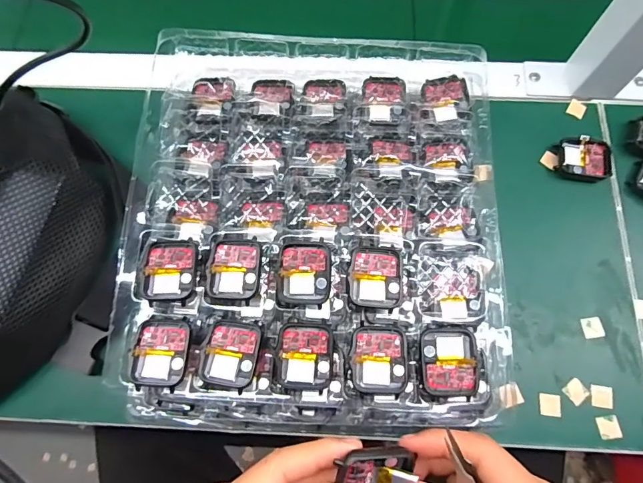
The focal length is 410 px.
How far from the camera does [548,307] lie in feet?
1.088

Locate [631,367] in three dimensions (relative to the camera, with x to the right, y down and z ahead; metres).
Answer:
(0.237, 0.097, 0.317)

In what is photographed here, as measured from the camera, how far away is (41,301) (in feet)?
1.019

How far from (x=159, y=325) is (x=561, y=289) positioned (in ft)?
1.031

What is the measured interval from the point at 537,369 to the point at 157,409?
28.2 cm

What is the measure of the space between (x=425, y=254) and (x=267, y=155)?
0.471 feet

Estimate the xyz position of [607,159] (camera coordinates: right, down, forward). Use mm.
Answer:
(253, -72, 364)

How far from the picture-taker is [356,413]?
282 mm

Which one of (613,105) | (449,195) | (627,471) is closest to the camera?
(449,195)

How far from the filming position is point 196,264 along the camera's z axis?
11.62 inches

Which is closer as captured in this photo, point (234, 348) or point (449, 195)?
point (234, 348)

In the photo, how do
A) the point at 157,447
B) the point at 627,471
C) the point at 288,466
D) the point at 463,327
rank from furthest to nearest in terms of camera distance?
the point at 627,471
the point at 157,447
the point at 463,327
the point at 288,466

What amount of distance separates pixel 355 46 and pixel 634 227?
0.282 m

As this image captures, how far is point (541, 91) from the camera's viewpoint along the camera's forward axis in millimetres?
389

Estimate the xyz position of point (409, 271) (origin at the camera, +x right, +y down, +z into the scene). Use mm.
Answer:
(64, 21, 299)

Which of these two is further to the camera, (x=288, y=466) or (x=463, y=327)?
(x=463, y=327)

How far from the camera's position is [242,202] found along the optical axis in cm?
31.6

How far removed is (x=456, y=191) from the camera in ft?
1.020

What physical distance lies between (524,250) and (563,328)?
0.225 ft

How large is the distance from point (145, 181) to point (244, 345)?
14.3 centimetres

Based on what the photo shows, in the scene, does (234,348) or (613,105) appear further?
(613,105)

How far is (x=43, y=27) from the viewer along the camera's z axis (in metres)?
0.442

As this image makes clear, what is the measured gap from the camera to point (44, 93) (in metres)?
0.382
